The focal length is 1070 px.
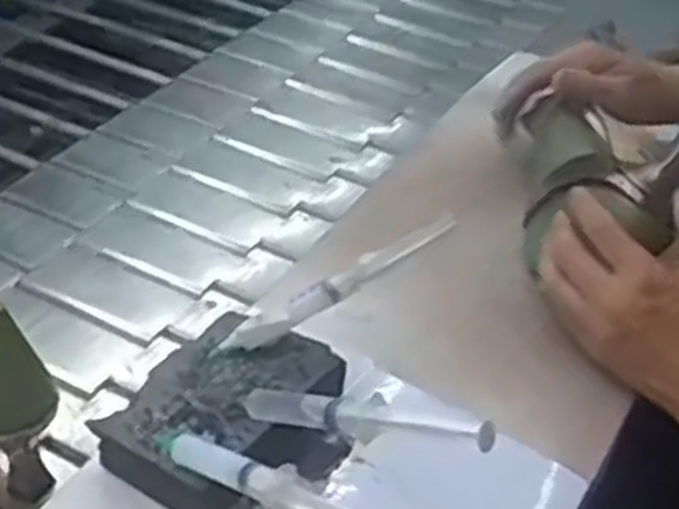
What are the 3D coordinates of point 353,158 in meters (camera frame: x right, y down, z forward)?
(0.013, -0.088, 0.978)

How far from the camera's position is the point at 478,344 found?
0.758 m

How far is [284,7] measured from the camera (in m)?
1.250

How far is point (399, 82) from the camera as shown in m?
1.139

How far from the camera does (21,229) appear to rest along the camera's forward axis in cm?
87.4

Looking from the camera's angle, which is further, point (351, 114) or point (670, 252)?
point (351, 114)

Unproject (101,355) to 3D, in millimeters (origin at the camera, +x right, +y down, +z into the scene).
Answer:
(-168, 71, 753)

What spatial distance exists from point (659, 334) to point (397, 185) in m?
0.250

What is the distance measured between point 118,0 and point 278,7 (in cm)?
18.8

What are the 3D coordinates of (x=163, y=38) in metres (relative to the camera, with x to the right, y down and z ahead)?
(-0.191, -0.234, 1.167)

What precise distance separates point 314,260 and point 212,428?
23.3 cm

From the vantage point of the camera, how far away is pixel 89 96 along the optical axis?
1.055 metres

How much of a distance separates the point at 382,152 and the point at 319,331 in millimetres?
314

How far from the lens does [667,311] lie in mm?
628

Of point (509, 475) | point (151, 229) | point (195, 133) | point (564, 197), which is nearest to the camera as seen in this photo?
point (509, 475)

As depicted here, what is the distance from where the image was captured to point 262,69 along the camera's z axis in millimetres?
1122

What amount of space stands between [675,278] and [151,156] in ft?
1.685

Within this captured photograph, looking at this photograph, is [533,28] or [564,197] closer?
[564,197]

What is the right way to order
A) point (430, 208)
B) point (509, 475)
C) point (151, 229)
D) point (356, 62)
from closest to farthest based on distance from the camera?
point (509, 475) → point (430, 208) → point (151, 229) → point (356, 62)

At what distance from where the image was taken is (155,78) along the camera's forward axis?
3.578 ft

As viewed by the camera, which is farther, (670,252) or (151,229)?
(151,229)

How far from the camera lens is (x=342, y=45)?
1.183m

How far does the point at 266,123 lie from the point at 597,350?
46.0 centimetres
